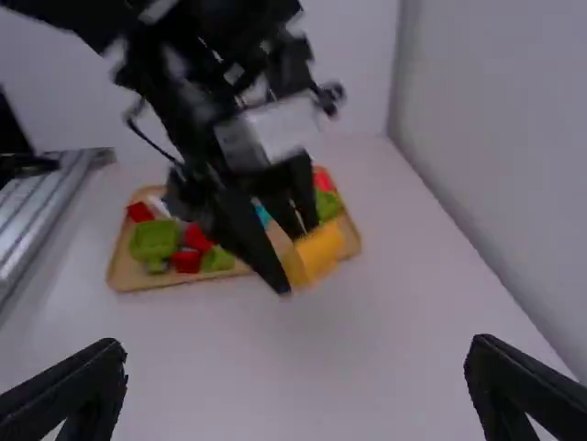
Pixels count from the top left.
The spot at x=340, y=299 further away than the spot at x=490, y=414? Yes or no?
Yes.
how far is it the spot at x=275, y=52 to the spot at x=340, y=299
33.0 centimetres.
Roughly how far is the spot at x=186, y=203 from the spot at x=490, y=414 in the actual scene?
20.4 centimetres.
Relative to the camera, is the spot at x=506, y=382 farther off than the spot at x=451, y=402? Yes or no?
No.
Depth-wise, the spot at x=186, y=203 or the spot at x=123, y=331: which comes first?
The spot at x=186, y=203.
Report the depth value at the spot at x=275, y=52.
24.0 centimetres.
